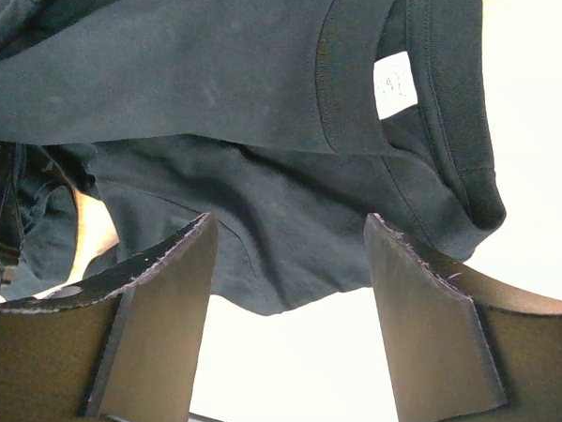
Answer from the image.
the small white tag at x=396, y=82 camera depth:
21cm
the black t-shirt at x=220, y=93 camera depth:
22cm
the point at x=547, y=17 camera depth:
18cm
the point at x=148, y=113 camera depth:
23cm
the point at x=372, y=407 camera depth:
30cm
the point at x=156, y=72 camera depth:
22cm
